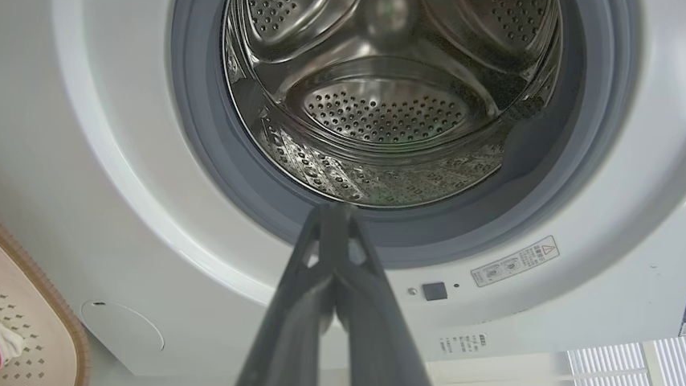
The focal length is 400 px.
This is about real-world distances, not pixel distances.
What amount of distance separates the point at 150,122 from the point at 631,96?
0.382 m

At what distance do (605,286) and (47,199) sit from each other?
53.9cm

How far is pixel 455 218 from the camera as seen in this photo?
39.4 centimetres

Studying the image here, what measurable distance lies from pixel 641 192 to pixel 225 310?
0.418 metres

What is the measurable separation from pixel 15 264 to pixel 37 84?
163mm

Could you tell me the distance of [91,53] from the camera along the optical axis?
12.29 inches

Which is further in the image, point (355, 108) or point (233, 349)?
point (355, 108)

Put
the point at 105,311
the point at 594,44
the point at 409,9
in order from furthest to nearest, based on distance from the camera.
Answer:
the point at 409,9 → the point at 105,311 → the point at 594,44

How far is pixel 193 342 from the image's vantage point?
0.489 meters

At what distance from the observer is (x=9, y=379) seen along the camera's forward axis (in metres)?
0.383

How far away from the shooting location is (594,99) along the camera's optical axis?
28.2 centimetres

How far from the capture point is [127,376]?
1.921 feet

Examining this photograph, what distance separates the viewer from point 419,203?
0.440 meters

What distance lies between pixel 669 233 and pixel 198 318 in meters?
0.473

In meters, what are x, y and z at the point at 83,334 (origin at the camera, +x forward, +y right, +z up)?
(0.385, -0.258, -0.141)

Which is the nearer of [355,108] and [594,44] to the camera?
[594,44]

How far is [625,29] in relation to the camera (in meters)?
0.257

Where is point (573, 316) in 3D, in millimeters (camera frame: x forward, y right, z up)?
(381, 223, -120)

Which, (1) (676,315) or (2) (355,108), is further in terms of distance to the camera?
(2) (355,108)

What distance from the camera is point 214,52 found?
32.1 centimetres

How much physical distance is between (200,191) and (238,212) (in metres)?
0.042

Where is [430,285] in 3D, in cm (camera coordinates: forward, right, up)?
(40.8, 9.0, -9.5)

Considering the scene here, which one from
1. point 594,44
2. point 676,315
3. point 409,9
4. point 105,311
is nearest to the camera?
point 594,44
